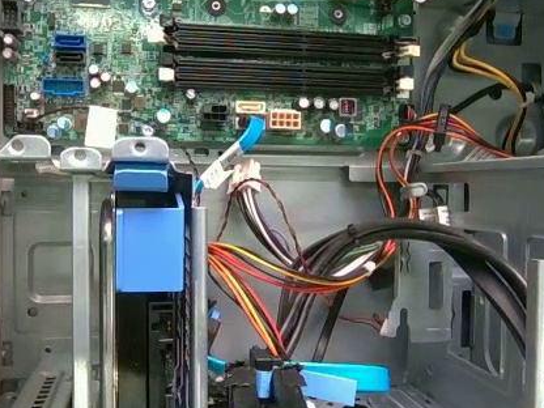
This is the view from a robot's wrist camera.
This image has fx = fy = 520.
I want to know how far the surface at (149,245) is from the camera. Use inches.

6.3

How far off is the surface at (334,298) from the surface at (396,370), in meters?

0.064

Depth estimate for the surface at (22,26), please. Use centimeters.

27.3

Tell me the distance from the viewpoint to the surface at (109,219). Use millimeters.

163

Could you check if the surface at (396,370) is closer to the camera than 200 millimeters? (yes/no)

No

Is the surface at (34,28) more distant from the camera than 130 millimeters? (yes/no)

Yes

